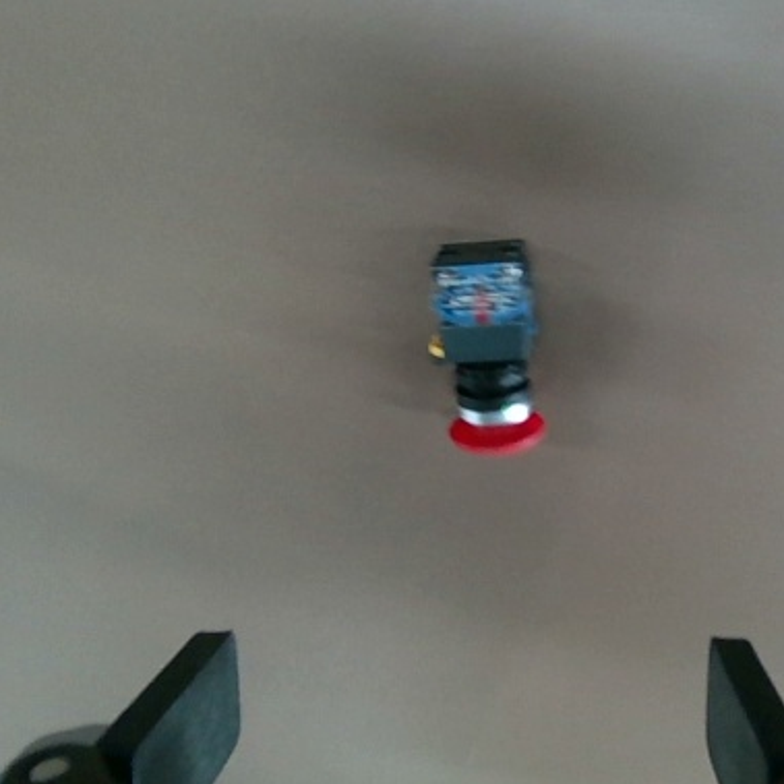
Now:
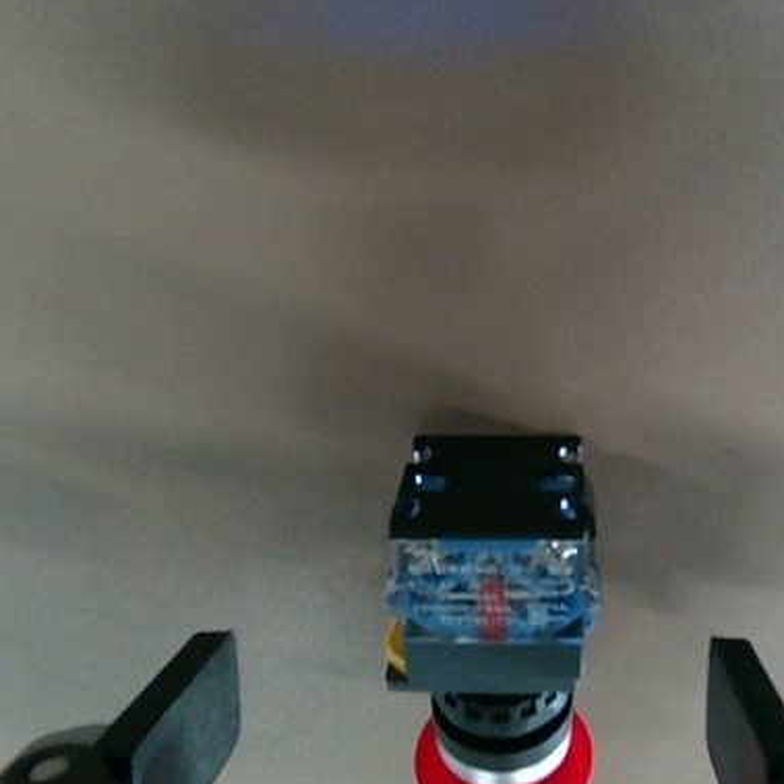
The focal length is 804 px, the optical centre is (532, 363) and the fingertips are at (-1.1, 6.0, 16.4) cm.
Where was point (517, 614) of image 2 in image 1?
[492, 308]
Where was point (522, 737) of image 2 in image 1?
[500, 390]
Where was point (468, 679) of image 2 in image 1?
[471, 351]
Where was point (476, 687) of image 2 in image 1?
[475, 357]
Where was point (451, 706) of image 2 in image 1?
[464, 376]
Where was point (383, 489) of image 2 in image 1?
[427, 266]
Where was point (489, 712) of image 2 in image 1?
[482, 374]
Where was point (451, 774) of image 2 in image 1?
[463, 419]
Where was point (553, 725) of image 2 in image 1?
[517, 387]
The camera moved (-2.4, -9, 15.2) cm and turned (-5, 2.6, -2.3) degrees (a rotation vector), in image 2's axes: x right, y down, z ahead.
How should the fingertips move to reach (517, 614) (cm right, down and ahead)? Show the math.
Match in image 1: (492, 308)
Lens distortion: small
Corrected for the turn = (492, 308) rotated by (5, -2.6, 2.3) degrees = (458, 234)
Disparity in y = 234 - 614 = -380 px
Pixels from centre = 234 - 363 = -129 px
Depth = (focal length * move down - pixels from centre * move ahead) / disparity = (804 * (-9) - (-129) * 15.2) / (-380) = (-7236 - (-1960.8)) / (-380) = -5275.2 / (-380) = 13.9 cm
Right of the camera = (x - centre x) * depth / focal length = (517 - 532) * 13.9 / 804 = -0.3 cm
Down from the camera = (y - centre y) * depth / focal length = (614 - 363) * 13.9 / 804 = 4.3 cm
Offset = (right, down, depth) - fingertips = (-0.3, 4.3, 13.9) - (-1.1, 6.0, 16.4) = (0.8, -1.7, -2.5) cm
Is that point where the fingertips would close? no
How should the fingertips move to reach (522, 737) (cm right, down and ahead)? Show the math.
Match in image 1: (500, 390)
Lens distortion: small
Corrected for the turn = (500, 390) rotated by (5, -2.6, 2.3) degrees = (464, 318)
Disparity in y = 318 - 737 = -419 px
Pixels from centre = 318 - 363 = -45 px
Depth = (focal length * move down - pixels from centre * move ahead) / disparity = (804 * (-9) - (-45) * 15.2) / (-419) = (-7236 - (-684)) / (-419) = -6552 / (-419) = 15.6 cm
Right of the camera = (x - centre x) * depth / focal length = (522 - 532) * 15.6 / 804 = -0.2 cm
Down from the camera = (y - centre y) * depth / focal length = (737 - 363) * 15.6 / 804 = 7.3 cm
Offset = (right, down, depth) - fingertips = (-0.2, 7.3, 15.6) - (-1.1, 6.0, 16.4) = (0.9, 1.3, -0.8) cm
Is that point where the fingertips would close? maybe
